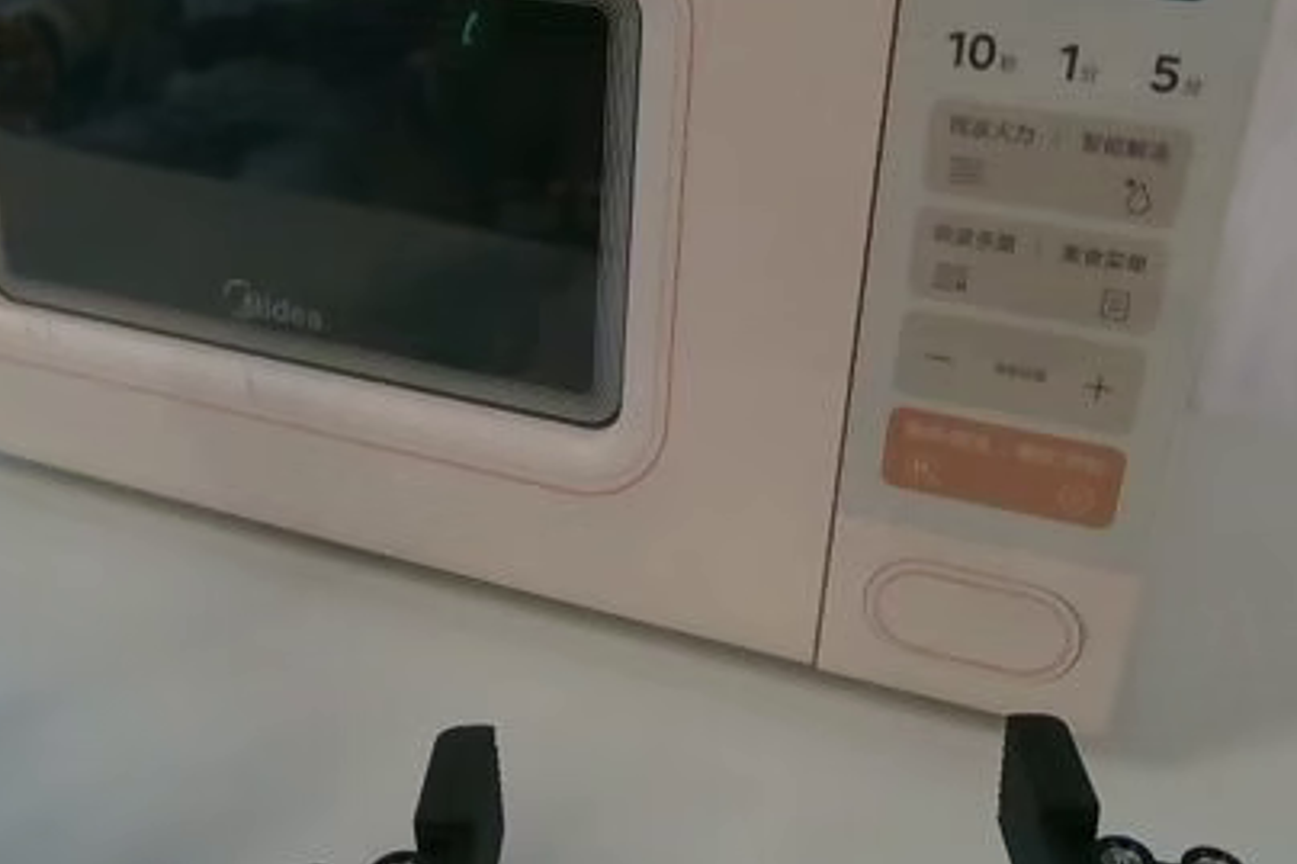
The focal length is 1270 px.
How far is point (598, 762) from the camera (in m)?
0.34
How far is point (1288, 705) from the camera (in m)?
0.38
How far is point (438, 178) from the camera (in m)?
0.35
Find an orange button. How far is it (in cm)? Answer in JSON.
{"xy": [945, 457], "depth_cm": 32.3}
